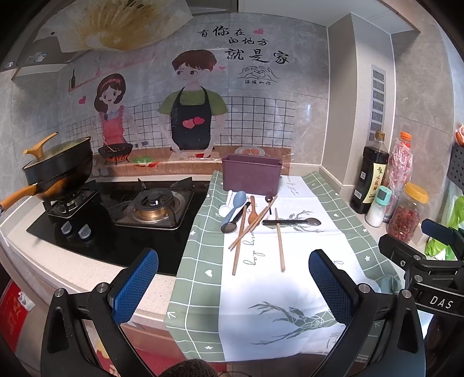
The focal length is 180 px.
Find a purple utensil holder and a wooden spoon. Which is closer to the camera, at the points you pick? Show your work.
Purple utensil holder: pixel (252, 174), depth ≈ 54.6 cm
Wooden spoon: pixel (252, 217), depth ≈ 45.9 cm
Compare the depths: 45.9 < 54.6
Closer: wooden spoon
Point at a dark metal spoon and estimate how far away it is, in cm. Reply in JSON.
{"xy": [313, 221], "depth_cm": 43.9}
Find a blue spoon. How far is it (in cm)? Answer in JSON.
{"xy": [239, 200], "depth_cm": 52.5}
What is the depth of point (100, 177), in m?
0.718
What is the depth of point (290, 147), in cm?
67.2
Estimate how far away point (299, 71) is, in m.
0.519
